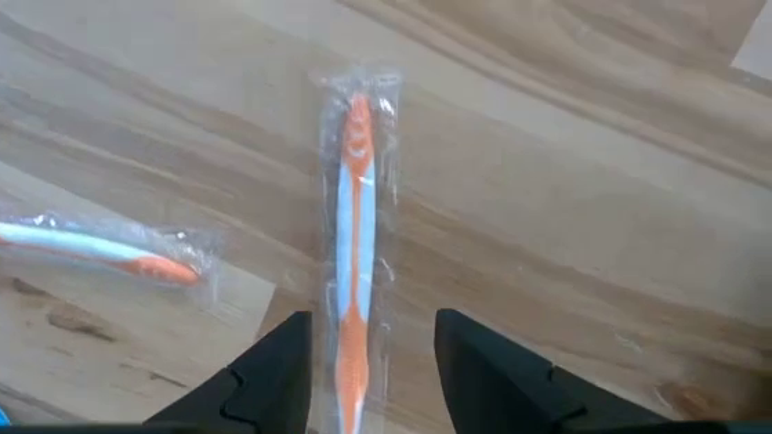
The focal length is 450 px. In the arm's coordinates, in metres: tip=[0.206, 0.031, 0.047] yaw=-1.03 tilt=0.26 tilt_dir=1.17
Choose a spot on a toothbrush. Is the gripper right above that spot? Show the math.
Toothbrush: pixel (355, 209)
Spot straight below the gripper: (392, 274)
Gap right in the picture ≈ -0.014 m
Gap up in the picture ≈ 0.025 m
Picture right, in the arm's axes = (cos(yaw), sin(yaw)) = (cos(-1.03), sin(-1.03)) = (0.515, -0.857)
Picture up, in the arm's axes = (-sin(yaw), cos(yaw)) = (0.857, 0.515)
Move = gap right * picture right + gap up * picture up = -0.014 * (0.515, -0.857) + 0.025 * (0.857, 0.515) = (0.014, 0.025) m
Target = tip + move = (0.206, 0.031) + (0.014, 0.025) = (0.220, 0.056) m
Length of the move = sqrt(0.014^2 + 0.025^2) = 0.029 m
Lined up (within 0.02 m)? 0.029 >= 0.02, so no
